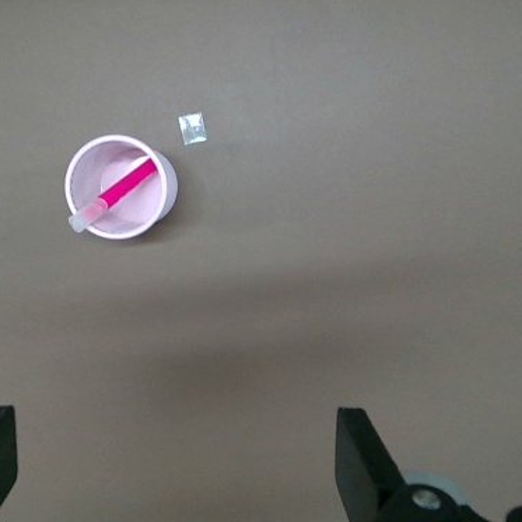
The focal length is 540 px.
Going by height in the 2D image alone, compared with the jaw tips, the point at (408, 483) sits lower.
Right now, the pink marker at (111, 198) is 13.8 inches from the gripper tips.
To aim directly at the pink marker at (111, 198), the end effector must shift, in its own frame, up.
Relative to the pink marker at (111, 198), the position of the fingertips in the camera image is lower.
